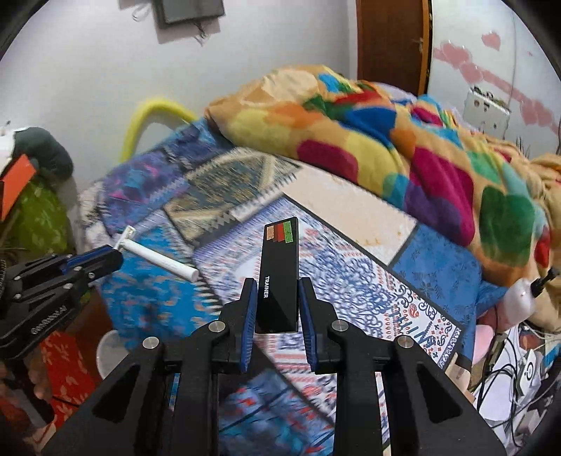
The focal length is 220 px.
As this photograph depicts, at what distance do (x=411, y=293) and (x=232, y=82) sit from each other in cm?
153.2

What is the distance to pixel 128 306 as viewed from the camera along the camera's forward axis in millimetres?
261

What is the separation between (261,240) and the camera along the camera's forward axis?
284 millimetres

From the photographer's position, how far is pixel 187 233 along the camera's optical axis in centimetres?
31.0

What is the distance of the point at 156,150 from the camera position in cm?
50.1

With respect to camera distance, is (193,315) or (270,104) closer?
(193,315)

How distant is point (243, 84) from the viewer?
4.142 ft

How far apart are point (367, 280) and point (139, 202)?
418mm

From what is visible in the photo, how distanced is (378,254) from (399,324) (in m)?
0.093

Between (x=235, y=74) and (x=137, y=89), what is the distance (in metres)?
0.680

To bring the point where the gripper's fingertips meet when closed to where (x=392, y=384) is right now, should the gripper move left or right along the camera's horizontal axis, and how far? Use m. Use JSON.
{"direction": "right", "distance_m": 0.039}

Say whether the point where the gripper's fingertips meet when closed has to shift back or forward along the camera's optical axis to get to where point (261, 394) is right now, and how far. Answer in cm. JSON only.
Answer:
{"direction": "forward", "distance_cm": 3.5}

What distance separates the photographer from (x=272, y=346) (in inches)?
7.71

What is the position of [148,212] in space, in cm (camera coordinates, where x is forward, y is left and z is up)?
(35.6, 23.7, 3.8)

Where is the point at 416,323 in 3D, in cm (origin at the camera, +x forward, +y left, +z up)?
(18.4, -15.7, -10.0)

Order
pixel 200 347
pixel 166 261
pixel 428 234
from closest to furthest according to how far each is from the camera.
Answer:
1. pixel 200 347
2. pixel 166 261
3. pixel 428 234

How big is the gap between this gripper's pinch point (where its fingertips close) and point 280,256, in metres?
0.023

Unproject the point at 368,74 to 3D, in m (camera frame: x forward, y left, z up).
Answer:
(1.903, -1.133, 1.903)

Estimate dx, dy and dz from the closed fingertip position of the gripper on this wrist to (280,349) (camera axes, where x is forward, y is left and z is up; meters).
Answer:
(0.064, -0.005, -0.080)

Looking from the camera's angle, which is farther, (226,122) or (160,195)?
(226,122)

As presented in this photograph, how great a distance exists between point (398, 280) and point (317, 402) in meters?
0.163

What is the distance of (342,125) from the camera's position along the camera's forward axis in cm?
41.8

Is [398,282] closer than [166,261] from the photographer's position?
No

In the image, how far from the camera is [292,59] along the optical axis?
55.38 inches

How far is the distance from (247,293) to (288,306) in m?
0.024

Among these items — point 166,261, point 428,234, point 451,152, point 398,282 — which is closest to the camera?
point 166,261

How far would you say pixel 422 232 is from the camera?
25.9 cm
